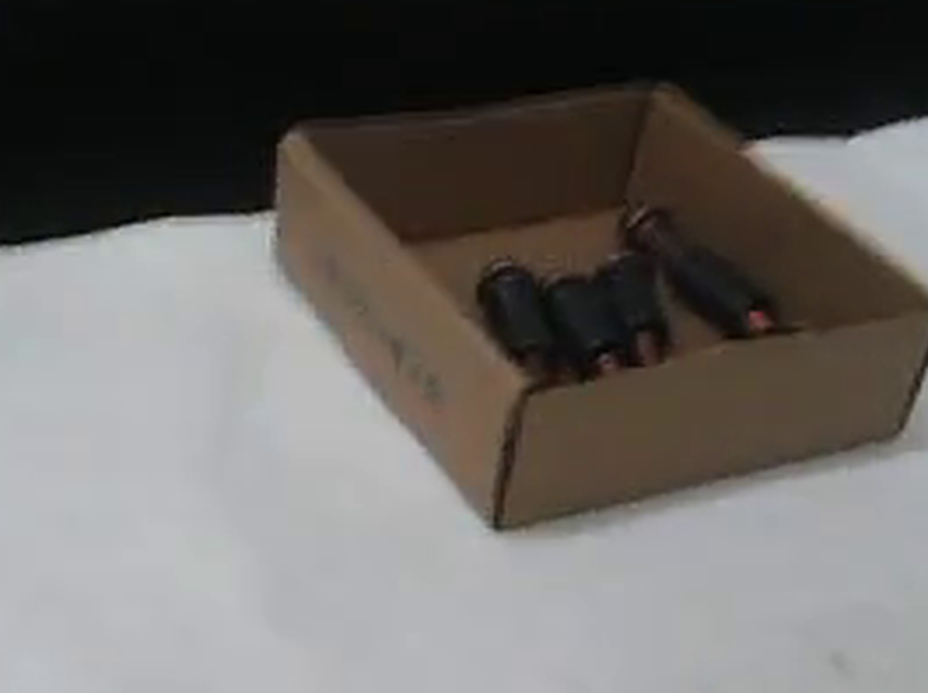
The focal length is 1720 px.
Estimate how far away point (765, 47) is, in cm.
72.5
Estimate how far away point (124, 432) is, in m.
0.49
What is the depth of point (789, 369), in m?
0.48
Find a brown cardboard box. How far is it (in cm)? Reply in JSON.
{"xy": [446, 204], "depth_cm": 57.7}
